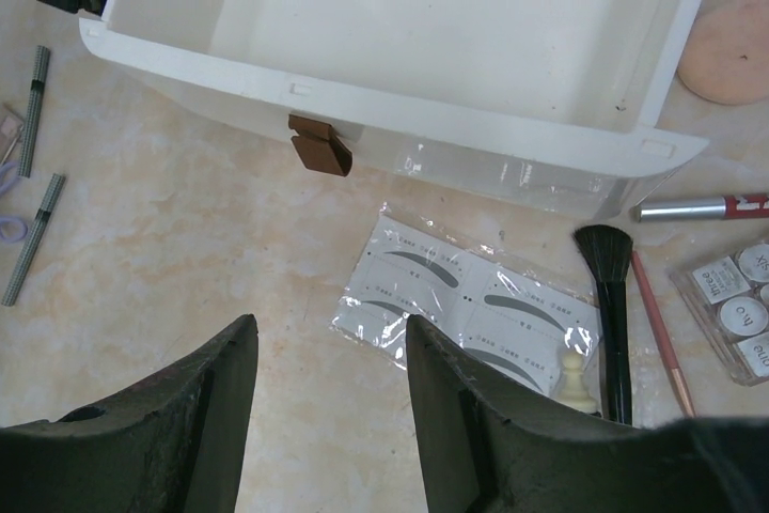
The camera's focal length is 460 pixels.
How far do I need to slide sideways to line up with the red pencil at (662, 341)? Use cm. right by 17.9
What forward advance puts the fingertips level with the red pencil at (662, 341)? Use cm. 4.7
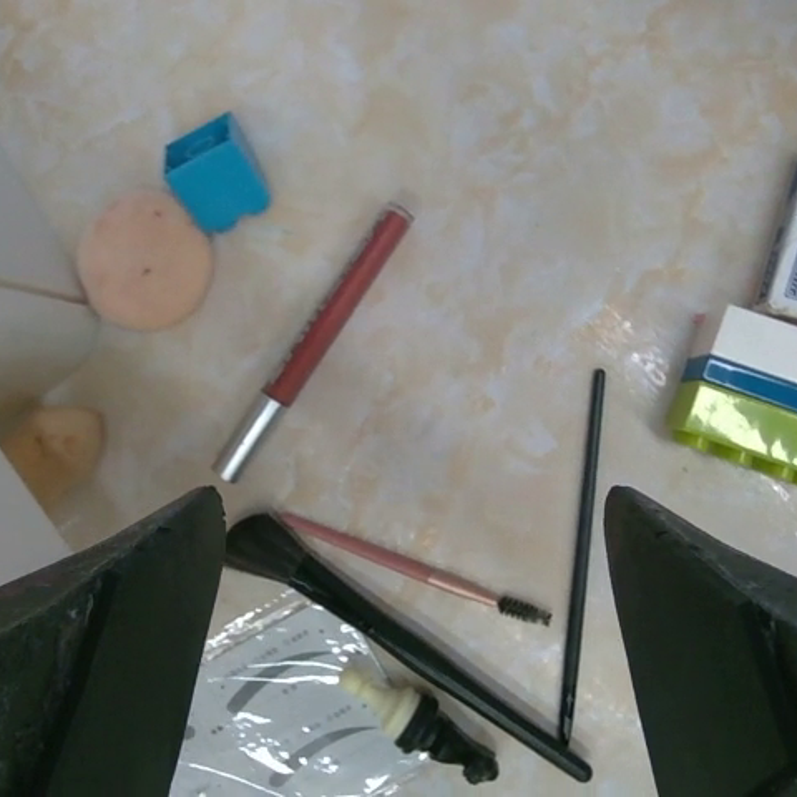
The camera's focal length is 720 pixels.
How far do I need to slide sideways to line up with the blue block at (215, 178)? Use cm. left by 8.2
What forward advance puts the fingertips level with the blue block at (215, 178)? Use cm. 16.9
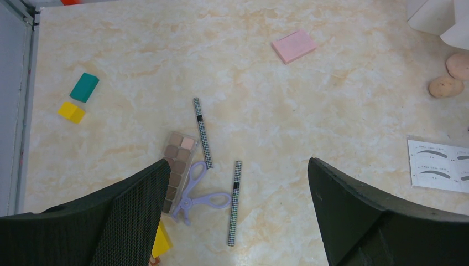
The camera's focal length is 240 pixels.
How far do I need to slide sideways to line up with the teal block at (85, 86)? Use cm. left by 27.0
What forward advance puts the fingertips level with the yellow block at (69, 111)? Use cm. 19.6
